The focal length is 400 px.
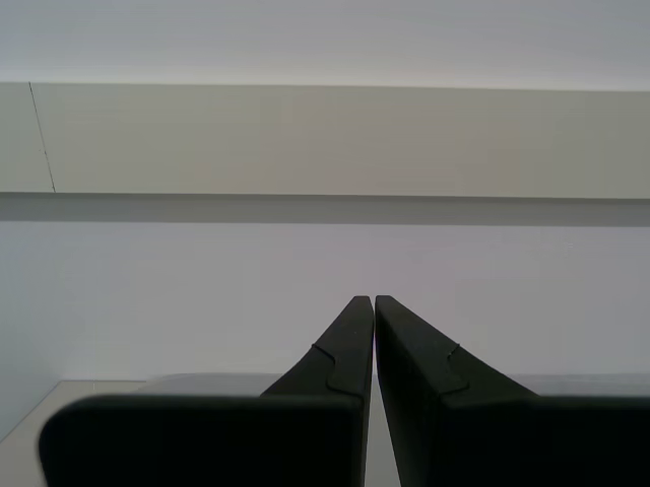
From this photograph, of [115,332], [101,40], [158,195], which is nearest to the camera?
[101,40]

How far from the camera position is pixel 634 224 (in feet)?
1.80

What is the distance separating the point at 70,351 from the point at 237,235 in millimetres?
320

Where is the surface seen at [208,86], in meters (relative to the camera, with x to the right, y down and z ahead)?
(-0.136, -0.175, 0.435)

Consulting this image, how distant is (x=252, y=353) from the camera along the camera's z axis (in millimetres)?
603

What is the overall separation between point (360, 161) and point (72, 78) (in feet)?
1.13

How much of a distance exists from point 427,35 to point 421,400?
47.7 centimetres

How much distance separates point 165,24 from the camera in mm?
442

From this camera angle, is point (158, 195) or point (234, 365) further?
point (234, 365)

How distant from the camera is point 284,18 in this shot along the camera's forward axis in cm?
44.2

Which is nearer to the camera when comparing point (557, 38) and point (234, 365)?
point (557, 38)

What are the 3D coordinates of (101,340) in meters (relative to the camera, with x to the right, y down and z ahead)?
(-0.345, 0.139, 0.589)

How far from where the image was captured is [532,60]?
0.46 m

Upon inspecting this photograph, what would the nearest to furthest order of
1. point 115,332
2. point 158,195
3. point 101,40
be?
point 101,40 < point 158,195 < point 115,332

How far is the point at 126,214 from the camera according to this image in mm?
527

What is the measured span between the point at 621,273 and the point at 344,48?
497mm

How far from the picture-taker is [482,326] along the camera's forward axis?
596 mm

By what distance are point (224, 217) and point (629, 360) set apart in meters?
0.65

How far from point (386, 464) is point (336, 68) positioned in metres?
0.47

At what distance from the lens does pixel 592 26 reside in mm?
451

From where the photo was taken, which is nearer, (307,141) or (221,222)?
(307,141)

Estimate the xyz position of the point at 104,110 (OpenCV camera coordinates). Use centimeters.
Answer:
(-25.5, -15.3, 44.1)

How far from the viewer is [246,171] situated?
0.47 metres
